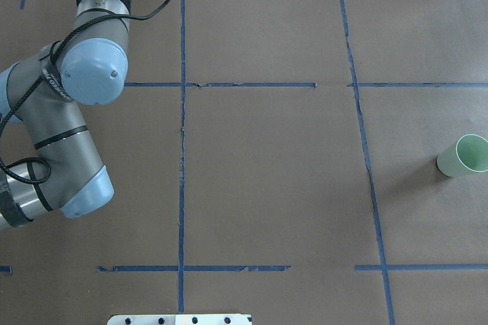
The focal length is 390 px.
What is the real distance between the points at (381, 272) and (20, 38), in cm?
94.2
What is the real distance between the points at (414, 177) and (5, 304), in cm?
85.4
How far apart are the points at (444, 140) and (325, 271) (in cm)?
40.0
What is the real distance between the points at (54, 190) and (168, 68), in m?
0.476
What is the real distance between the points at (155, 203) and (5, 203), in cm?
35.2
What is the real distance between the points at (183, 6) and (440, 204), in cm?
72.6
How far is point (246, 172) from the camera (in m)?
0.825
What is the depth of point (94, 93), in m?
0.480
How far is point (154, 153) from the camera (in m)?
0.841
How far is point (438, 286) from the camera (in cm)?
75.1
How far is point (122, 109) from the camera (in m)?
0.875
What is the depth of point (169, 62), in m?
0.920
